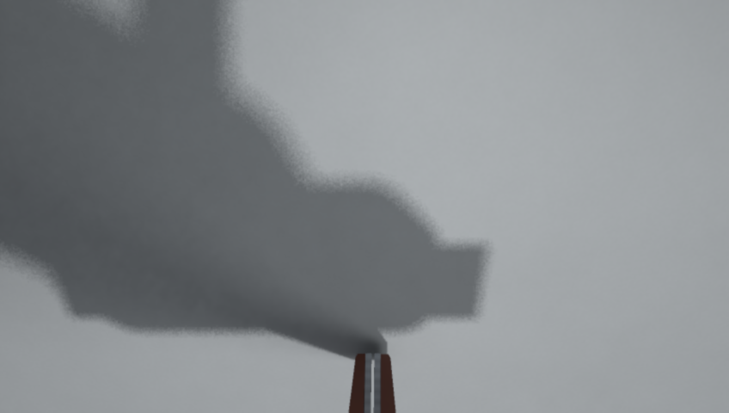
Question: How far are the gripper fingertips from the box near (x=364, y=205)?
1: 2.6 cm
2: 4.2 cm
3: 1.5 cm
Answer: 2: 4.2 cm

